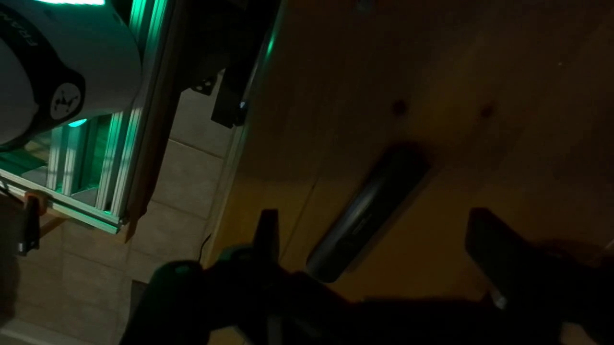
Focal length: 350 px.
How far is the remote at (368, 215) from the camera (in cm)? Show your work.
Real span ≈ 4.0 cm
Endpoints: (350, 201), (381, 226)
Span in the image = √((381 − 350)² + (226 − 201)²) = 40 px
Depth = focal length × real span / span in the image = 350 × 4.0 / 40 = 35.0 cm
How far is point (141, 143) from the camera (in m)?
0.489
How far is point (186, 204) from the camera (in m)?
1.589
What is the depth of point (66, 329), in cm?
211.9
